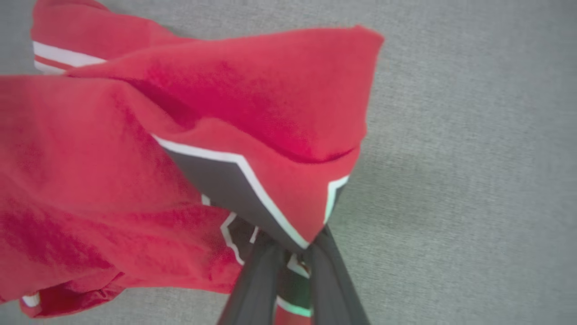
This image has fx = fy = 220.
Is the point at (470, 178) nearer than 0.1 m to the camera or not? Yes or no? No
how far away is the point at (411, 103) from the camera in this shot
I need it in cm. Maybe 15.7 cm.
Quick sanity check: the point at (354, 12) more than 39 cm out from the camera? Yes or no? No
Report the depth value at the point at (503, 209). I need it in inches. Close to 6.1 in.
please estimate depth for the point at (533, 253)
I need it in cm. Depth: 15.3 cm.
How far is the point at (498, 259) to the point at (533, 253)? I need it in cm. About 3.0 cm apart.
